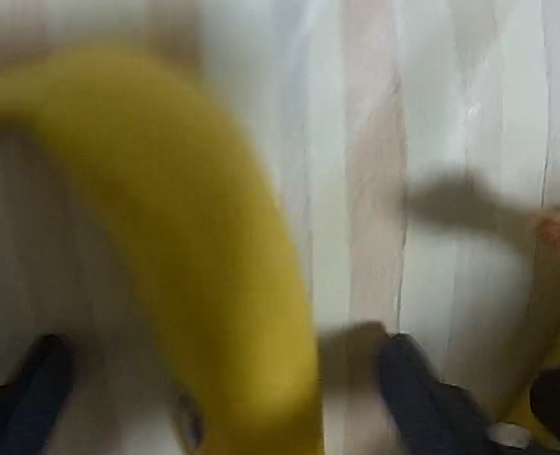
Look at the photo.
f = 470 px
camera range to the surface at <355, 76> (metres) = 0.099
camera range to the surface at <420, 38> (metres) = 0.101
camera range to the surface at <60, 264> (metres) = 0.092
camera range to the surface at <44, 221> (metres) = 0.089
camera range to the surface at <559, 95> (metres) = 0.116
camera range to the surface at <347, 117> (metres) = 0.101
